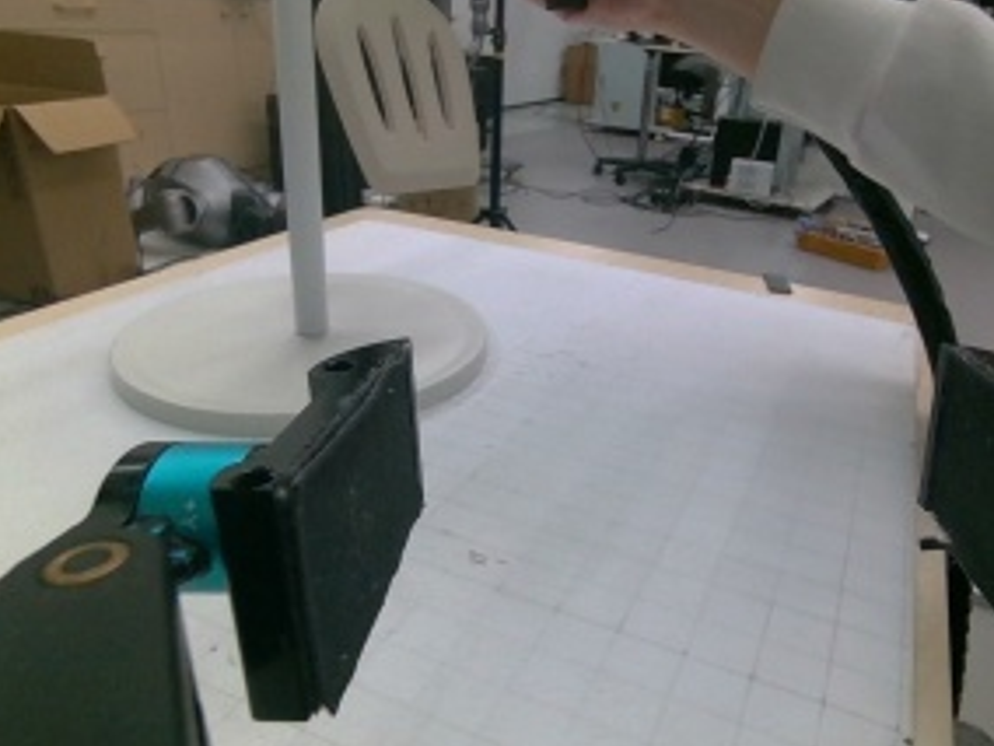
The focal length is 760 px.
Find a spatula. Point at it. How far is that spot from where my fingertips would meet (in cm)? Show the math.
Where the fingertips would meet: pixel (663, 403), depth ≈ 11.4 cm
Spatula: pixel (400, 64), depth ≈ 32.8 cm
Forward = object depth − fingertip depth = 32.8 − 11.4 = 21.4 cm
Right of the fingertips ≈ -9.6 cm
Down from the fingertips ≈ -13.2 cm
Distance = √(forward² + right² + down²) = √(21.4² + (-9.6)² + (-13.2)²) = 26.9 cm
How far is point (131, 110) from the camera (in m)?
2.656
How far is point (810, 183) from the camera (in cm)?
367.4
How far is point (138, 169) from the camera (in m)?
2.730
